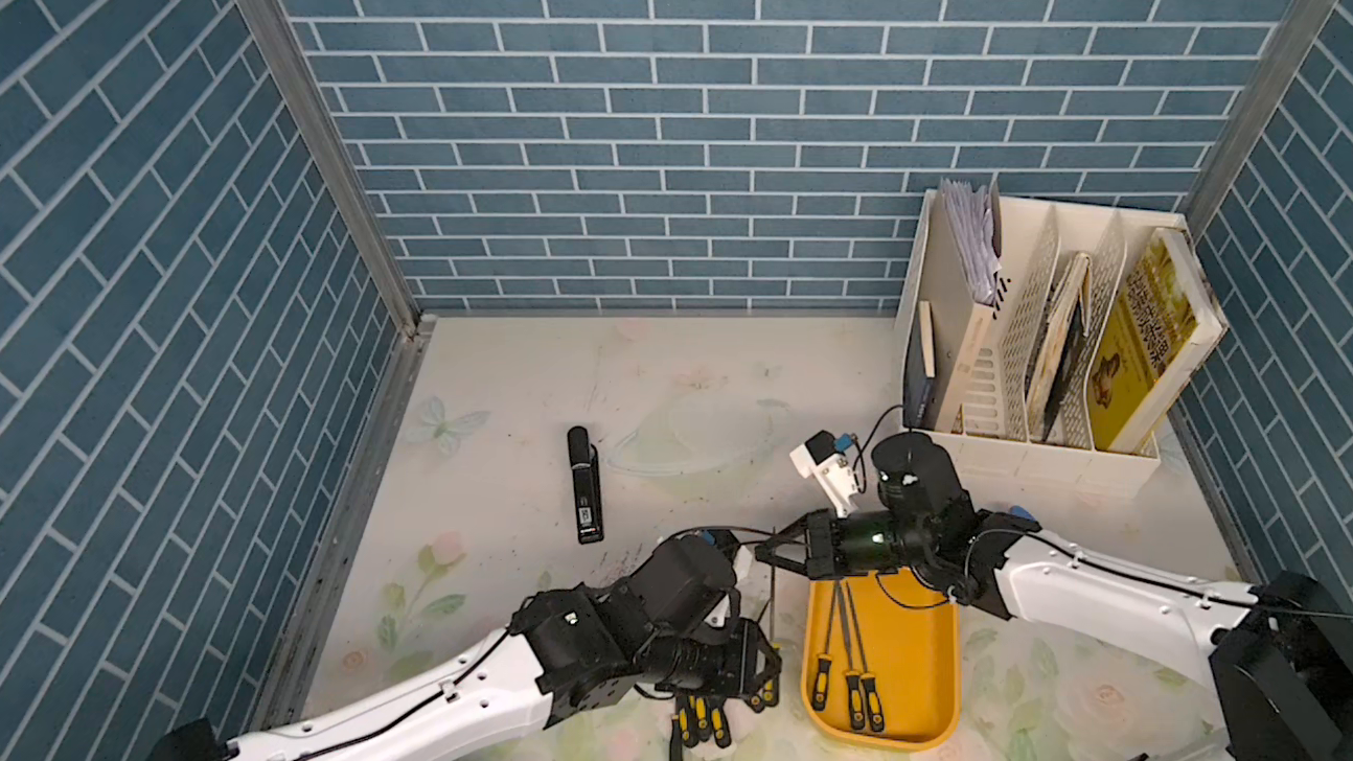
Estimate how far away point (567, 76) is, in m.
0.965
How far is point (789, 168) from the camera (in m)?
1.064
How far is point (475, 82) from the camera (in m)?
0.969
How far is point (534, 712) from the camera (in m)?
0.513
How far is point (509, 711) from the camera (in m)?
0.500
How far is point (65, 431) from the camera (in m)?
0.633
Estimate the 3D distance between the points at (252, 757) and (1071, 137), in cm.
108.0
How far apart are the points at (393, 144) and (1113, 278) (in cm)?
95.4
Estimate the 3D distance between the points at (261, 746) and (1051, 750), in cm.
74.2
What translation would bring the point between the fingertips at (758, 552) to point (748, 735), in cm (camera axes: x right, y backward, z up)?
-1.1, -2.6, -20.4
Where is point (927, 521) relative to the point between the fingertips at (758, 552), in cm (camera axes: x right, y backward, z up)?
14.5, 13.7, 5.8
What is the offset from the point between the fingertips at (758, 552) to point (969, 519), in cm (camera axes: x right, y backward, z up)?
18.9, 11.3, 5.5
